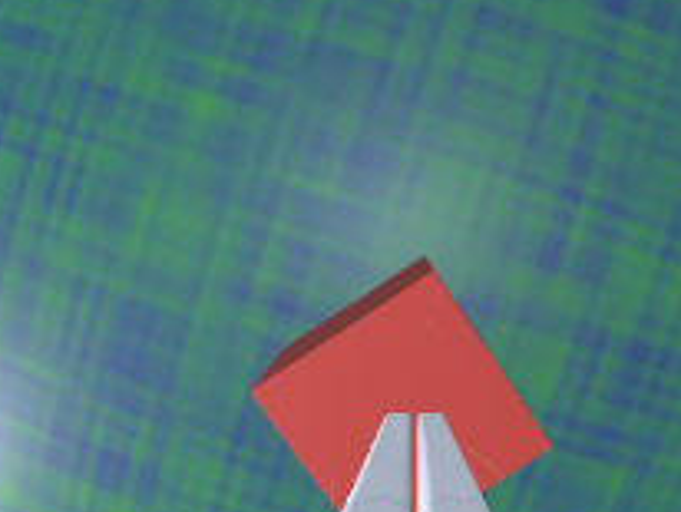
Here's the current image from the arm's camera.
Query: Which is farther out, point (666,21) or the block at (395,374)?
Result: point (666,21)
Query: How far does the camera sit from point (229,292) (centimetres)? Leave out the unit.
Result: 17.3
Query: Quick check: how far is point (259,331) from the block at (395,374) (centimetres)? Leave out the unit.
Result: 5.2
